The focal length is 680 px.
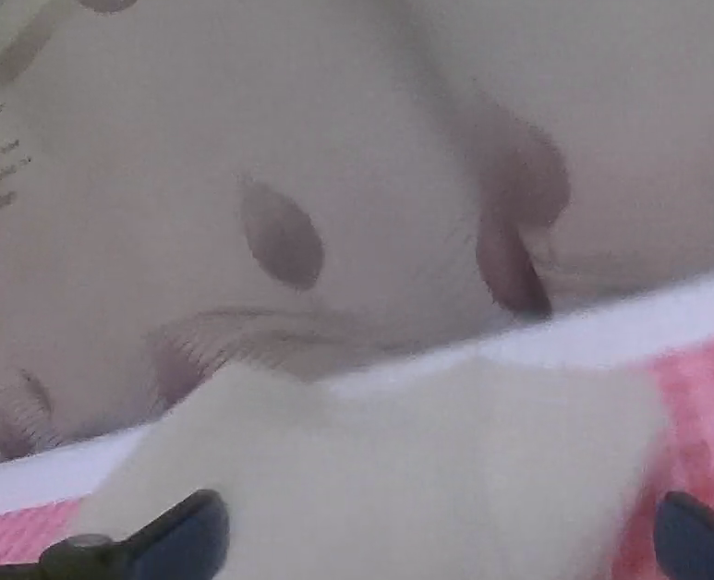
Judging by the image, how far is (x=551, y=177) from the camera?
35.8cm

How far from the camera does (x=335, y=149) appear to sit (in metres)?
0.428

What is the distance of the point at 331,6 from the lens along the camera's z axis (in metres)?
0.391

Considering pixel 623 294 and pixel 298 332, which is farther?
pixel 298 332

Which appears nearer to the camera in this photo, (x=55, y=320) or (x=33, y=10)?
(x=33, y=10)

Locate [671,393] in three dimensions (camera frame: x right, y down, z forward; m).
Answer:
(0.142, 0.047, 0.287)

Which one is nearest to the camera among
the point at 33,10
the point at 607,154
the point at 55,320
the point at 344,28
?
the point at 607,154

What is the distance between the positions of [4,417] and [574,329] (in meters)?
0.548

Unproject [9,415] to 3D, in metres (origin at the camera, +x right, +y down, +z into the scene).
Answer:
(-0.350, 0.118, 0.618)

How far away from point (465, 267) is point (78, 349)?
0.323 m

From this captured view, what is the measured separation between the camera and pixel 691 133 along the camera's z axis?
346 millimetres

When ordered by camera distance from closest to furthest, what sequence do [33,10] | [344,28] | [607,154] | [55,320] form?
[607,154] → [344,28] → [33,10] → [55,320]

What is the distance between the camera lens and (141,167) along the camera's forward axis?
0.471 metres

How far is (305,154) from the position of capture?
1.425 ft

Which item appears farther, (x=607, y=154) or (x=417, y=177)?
(x=417, y=177)

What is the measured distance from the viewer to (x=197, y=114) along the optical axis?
44.4 centimetres

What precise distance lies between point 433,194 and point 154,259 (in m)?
0.214

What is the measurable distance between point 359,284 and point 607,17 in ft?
0.764

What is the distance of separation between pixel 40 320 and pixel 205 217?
18.2 cm

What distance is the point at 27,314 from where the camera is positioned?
20.79 inches

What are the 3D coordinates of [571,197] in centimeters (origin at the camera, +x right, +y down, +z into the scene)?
(11.6, -5.2, 36.2)

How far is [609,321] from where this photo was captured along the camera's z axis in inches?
14.85
